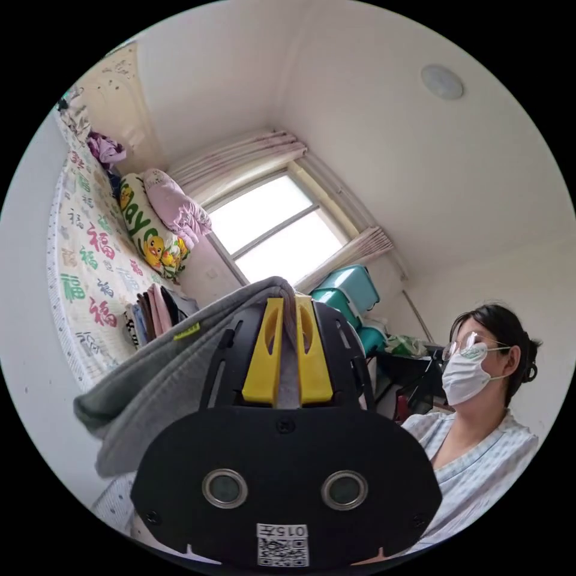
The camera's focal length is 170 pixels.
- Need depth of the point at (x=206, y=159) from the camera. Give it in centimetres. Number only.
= 153.1
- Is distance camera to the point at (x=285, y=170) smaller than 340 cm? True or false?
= true
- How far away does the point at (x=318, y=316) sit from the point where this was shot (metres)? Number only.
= 0.100
